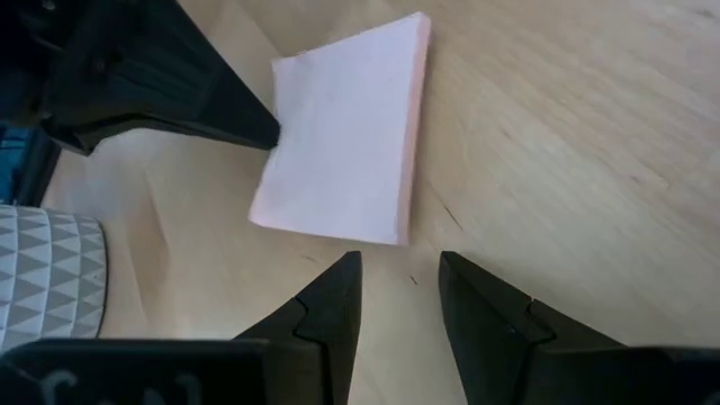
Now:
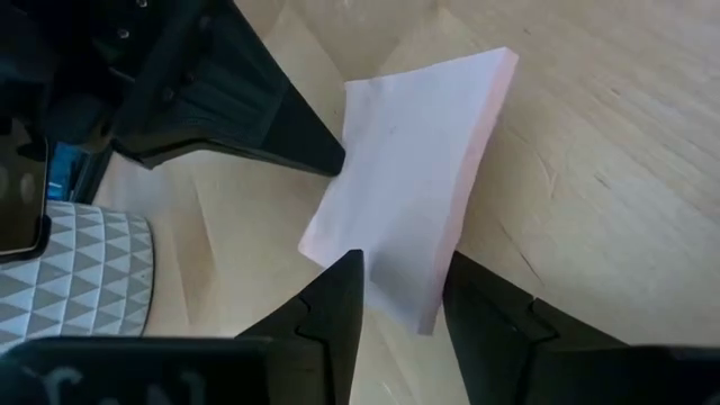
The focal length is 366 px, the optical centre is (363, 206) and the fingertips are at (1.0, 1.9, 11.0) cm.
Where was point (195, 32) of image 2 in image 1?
[124, 6]
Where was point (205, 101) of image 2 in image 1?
[138, 77]
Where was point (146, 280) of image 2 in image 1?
[99, 281]
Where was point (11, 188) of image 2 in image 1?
out of view
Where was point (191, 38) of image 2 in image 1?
[121, 11]
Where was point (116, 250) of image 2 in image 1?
[64, 251]
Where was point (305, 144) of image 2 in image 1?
[240, 117]
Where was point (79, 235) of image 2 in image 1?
[22, 237]
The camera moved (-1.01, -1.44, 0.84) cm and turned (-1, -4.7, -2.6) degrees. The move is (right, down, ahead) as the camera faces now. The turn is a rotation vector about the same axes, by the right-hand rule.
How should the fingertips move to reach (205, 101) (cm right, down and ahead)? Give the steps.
In image 1: (138, 77)
Lens distortion: small
With the camera's turn undone = (138, 77) rotated by (1, 4.7, 2.6) degrees = (182, 67)
Parallax in y = 67 − 101 = -34 px
Pixels from centre = 67 − 206 = -139 px
Depth = (focal length × move down − pixels from centre × move ahead) ÷ parallax = (366 × (-1.44) − (-139) × 0.84) ÷ (-34) = (-527.04 − (-116.76)) ÷ (-34) = -410.28 ÷ (-34) = 12.1 cm
Right of the camera = (x − centre x) × depth ÷ focal length = (205 − 363) × 12.1 ÷ 366 = -5.2 cm
Down from the camera = (y − centre y) × depth ÷ focal length = (101 − 206) × 12.1 ÷ 366 = -3.5 cm
Offset = (right, down, depth) − fingertips = (-5.2, -3.5, 12.1) − (1.0, 1.9, 11.0) = (-6.2, -5.4, 1.1) cm
Would closing now pinch that exact spot? no
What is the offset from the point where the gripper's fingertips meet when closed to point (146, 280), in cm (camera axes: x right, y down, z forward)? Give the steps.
In image 1: (99, 281)
Lens distortion: small
With the camera's turn undone = (99, 281) rotated by (1, 4.7, 2.6) degrees = (140, 260)
Parallax in y = 260 − 280 = -20 px
Pixels from centre = 260 − 206 = 54 px
Depth = (focal length × move down − pixels from centre × move ahead) ÷ parallax = (366 × (-1.44) − 54 × 0.84) ÷ (-20) = (-527.04 − 45.36) ÷ (-20) = -572.4 ÷ (-20) = 28.6 cm
Right of the camera ≈ -17.1 cm
Down from the camera ≈ 5.9 cm
Offset = (right, down, depth) − fingertips = (-17.1, 5.9, 28.6) − (1.0, 1.9, 11.0) = (-18.1, 4.0, 17.6) cm
Would closing now pinch that exact spot? no
